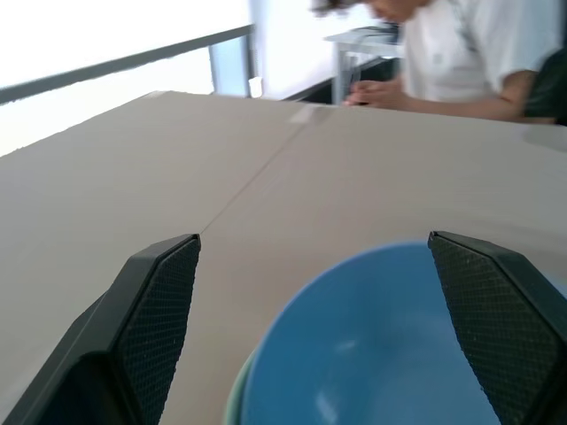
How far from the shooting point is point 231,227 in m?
0.37

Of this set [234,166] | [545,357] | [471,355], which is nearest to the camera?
[545,357]

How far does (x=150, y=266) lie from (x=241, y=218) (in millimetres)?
306

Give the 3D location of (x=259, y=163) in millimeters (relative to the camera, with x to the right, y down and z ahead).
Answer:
(-34, -69, 479)

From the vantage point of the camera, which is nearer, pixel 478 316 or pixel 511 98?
pixel 478 316

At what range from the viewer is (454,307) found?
3.57 inches

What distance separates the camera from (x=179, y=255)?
85mm

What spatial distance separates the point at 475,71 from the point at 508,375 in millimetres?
963

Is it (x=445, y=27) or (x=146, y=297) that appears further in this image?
(x=445, y=27)

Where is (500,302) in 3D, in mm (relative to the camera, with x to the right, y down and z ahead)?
(44, 18, 71)

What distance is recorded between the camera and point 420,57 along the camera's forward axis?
897mm

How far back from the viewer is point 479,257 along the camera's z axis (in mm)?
78

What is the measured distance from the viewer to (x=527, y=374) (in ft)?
0.21

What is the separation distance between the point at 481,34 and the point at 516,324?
0.96 m

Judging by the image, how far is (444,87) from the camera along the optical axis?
88.1 cm

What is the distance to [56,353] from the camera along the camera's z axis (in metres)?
0.06

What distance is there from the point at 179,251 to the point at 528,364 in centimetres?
7.6

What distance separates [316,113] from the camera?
62.6cm

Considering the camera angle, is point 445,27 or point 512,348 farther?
point 445,27

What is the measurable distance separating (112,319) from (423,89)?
1.00 metres

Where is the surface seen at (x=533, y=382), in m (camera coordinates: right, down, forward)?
(0.045, 0.031, 0.062)

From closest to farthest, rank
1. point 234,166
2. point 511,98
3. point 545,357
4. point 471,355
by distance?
1. point 545,357
2. point 471,355
3. point 234,166
4. point 511,98
